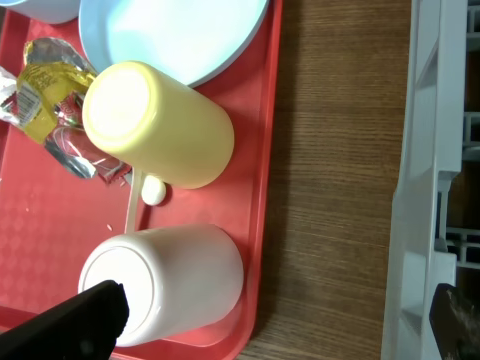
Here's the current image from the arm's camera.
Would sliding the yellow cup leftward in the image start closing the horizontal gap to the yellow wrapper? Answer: yes
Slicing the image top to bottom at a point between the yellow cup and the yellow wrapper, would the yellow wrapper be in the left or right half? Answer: left
